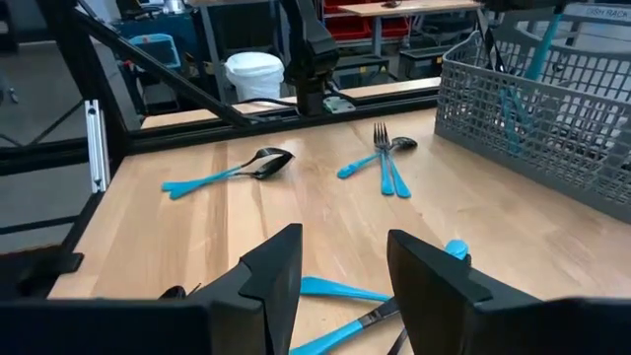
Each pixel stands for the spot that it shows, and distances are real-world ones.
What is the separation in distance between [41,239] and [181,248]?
188.9 cm

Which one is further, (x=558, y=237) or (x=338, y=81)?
(x=338, y=81)

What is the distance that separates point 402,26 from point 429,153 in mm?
3427

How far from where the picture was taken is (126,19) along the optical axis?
219.7 cm

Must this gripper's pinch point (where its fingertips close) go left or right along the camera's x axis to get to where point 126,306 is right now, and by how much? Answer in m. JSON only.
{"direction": "left", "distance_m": 0.032}

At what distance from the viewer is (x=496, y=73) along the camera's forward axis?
1.442 feet

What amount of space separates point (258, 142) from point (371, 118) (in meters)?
0.231

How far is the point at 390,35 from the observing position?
3.432m

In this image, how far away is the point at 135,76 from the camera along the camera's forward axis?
7.533ft

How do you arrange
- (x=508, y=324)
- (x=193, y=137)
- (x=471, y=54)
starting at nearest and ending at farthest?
1. (x=508, y=324)
2. (x=471, y=54)
3. (x=193, y=137)

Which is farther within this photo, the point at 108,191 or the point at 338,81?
the point at 338,81

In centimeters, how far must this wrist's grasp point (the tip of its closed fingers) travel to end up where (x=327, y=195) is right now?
33.1

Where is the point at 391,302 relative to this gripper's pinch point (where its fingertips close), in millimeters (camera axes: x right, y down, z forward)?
(56, 92, 175)

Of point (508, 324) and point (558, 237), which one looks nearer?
point (508, 324)

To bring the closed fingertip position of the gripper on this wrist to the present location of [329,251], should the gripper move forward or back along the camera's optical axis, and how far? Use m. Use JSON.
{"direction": "forward", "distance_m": 0.245}

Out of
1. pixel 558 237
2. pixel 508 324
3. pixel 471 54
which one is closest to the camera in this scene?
pixel 508 324

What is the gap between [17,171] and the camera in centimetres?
54.3

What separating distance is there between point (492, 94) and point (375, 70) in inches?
75.59

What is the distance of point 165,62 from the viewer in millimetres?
2166

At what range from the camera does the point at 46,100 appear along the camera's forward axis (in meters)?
3.159

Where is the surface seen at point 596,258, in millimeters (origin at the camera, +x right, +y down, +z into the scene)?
(286, 82, 324)

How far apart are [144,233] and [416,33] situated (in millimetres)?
3666

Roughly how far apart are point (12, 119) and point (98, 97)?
3.255 meters

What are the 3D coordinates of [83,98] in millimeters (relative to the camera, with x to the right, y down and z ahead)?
(-373, -128, 505)

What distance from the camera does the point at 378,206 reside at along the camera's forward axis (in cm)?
41.6

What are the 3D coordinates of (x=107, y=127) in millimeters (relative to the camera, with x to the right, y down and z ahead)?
(-351, -85, 532)

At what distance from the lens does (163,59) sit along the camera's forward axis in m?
2.149
